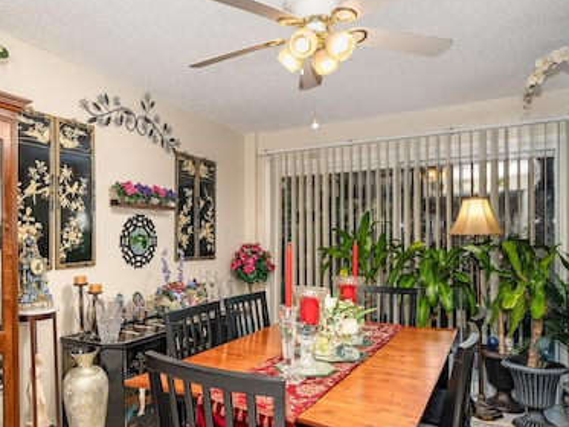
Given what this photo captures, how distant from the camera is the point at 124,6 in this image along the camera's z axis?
2.31 m

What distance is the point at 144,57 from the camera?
2966mm

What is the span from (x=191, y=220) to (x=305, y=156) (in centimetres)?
156

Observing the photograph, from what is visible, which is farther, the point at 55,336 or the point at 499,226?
the point at 499,226

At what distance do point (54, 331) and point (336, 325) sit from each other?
65.5 inches

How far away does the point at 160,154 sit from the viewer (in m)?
3.88

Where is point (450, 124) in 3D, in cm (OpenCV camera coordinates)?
(150, -82, 457)

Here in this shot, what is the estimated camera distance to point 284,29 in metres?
2.68

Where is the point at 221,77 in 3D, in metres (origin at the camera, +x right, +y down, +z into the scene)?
(-0.49, -1.04, 3.44)

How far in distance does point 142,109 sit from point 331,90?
1.59 meters

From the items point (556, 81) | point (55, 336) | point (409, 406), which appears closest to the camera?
point (409, 406)

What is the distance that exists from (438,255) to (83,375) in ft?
9.65

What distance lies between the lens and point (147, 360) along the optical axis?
1.34 meters

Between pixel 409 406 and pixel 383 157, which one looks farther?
pixel 383 157

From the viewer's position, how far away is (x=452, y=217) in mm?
4517

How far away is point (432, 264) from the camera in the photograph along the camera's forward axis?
3.99 meters

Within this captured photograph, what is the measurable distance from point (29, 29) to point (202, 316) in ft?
6.39

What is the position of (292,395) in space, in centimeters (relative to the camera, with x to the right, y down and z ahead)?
(2, 65, 161)

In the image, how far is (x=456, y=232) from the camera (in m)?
3.88

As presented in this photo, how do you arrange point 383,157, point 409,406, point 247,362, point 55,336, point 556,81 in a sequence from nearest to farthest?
point 409,406 → point 247,362 → point 55,336 → point 556,81 → point 383,157

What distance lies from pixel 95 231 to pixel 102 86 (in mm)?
1104

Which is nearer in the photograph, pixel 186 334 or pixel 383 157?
pixel 186 334

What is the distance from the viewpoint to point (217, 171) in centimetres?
475
